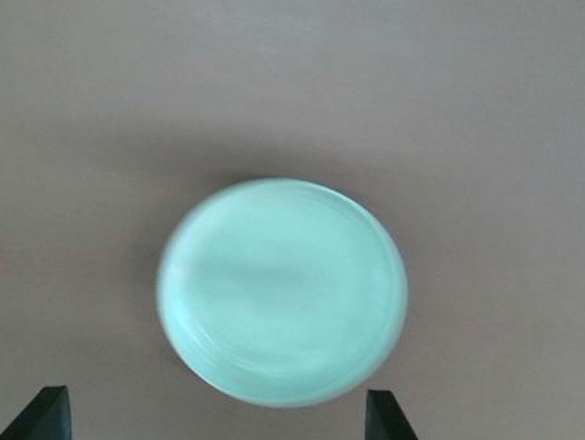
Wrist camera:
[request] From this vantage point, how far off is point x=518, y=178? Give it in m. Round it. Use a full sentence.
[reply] Point x=518, y=178 has a depth from the camera of 0.42 m.
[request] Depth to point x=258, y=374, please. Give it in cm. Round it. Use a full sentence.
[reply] Point x=258, y=374 has a depth from the camera of 44 cm.
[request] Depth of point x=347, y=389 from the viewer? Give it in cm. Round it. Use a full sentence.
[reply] Along the camera's viewing axis, point x=347, y=389 is 46 cm out.
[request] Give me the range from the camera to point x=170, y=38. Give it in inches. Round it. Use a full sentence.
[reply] The camera sees point x=170, y=38 at a depth of 15 in.
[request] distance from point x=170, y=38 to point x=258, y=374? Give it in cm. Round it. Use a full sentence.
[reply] The straight-line distance between point x=170, y=38 and point x=258, y=374 is 29 cm.
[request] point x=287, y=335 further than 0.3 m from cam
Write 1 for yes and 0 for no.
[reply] 1
